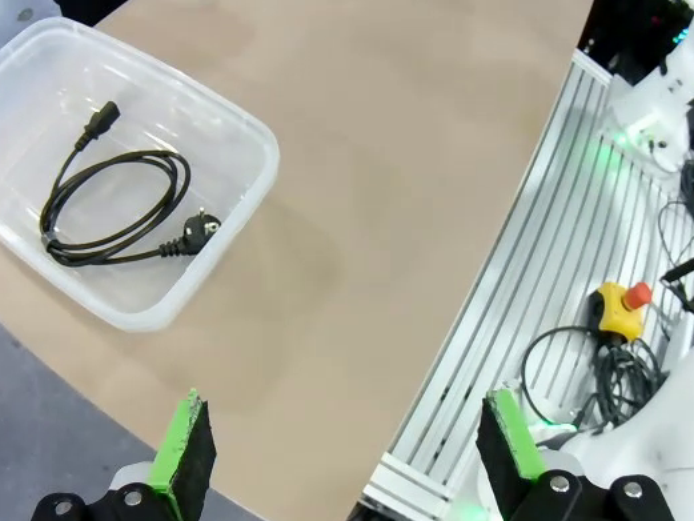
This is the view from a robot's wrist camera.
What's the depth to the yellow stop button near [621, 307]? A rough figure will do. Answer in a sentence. The yellow stop button near [621, 307] sits about 68 cm away.
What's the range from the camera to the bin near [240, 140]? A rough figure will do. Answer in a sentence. The depth is 42 cm.
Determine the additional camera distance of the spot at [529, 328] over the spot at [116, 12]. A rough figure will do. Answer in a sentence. The spot at [529, 328] is 14 cm farther back.
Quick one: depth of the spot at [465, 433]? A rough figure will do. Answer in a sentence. The depth is 62 cm.
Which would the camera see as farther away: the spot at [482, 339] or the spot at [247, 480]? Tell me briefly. The spot at [482, 339], I'd say.
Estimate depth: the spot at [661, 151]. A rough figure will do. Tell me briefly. Roughly 88 cm.
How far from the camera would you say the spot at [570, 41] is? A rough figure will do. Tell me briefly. Maybe 76 cm.
